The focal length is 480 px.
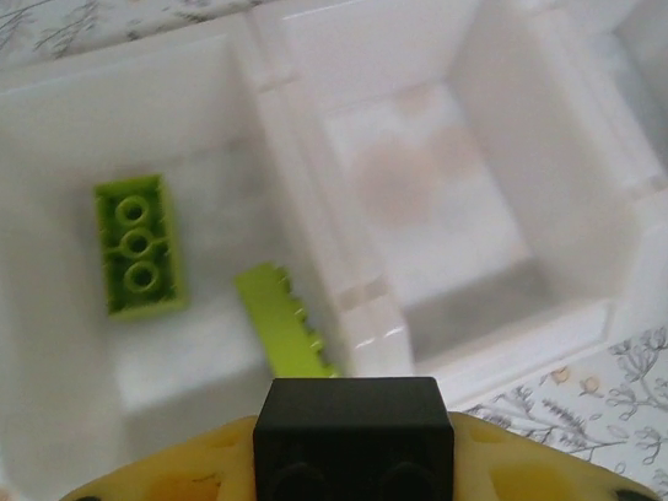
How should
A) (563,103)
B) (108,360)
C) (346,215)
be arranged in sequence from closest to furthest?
(346,215) < (563,103) < (108,360)

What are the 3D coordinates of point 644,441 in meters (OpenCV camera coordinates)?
(0.157, 0.096, 0.232)

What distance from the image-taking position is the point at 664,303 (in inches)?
8.20

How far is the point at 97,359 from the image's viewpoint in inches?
8.41

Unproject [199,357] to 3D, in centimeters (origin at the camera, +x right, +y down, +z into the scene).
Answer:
(-6.4, 5.1, 22.8)

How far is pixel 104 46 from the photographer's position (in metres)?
0.277

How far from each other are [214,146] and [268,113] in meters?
0.082

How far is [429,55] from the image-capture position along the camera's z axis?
0.822ft

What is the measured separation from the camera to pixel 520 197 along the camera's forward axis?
24.9cm

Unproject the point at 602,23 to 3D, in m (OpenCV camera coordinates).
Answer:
(0.163, -0.137, 0.287)

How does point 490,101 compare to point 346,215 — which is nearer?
point 346,215

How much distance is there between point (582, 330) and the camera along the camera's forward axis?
0.204 m

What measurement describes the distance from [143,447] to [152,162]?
0.138 meters

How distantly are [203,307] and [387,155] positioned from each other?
12.7 cm

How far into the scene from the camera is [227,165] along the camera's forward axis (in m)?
0.256

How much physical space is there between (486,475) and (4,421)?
14.9 centimetres

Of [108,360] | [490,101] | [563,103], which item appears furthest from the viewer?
[490,101]

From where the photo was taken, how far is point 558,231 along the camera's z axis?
22.8 centimetres

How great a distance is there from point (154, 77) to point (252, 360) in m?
0.131

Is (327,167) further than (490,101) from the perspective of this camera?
No

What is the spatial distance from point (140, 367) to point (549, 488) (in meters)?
0.201

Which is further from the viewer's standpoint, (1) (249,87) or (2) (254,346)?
(2) (254,346)

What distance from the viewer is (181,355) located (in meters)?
0.228
